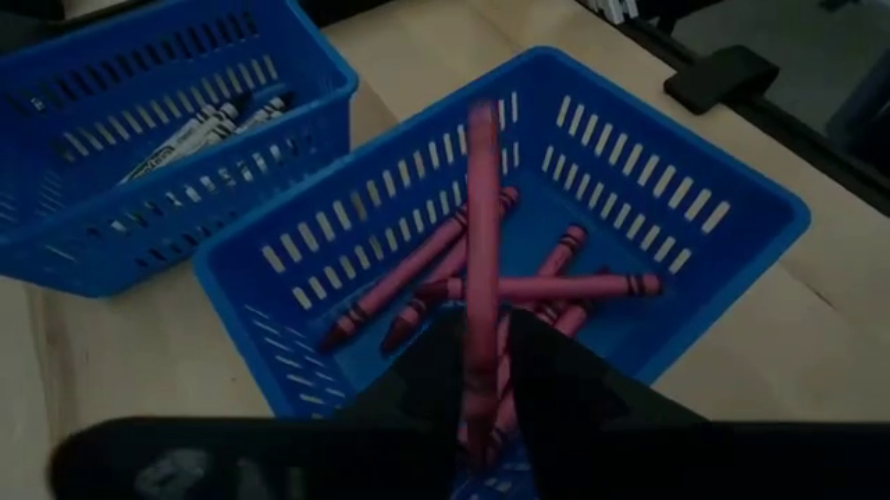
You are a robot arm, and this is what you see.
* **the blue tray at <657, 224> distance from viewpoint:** 7 in
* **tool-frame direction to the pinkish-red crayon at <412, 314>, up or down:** down
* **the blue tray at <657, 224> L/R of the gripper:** right
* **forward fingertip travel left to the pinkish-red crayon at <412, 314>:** 2 in
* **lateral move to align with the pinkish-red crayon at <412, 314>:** left 1 in
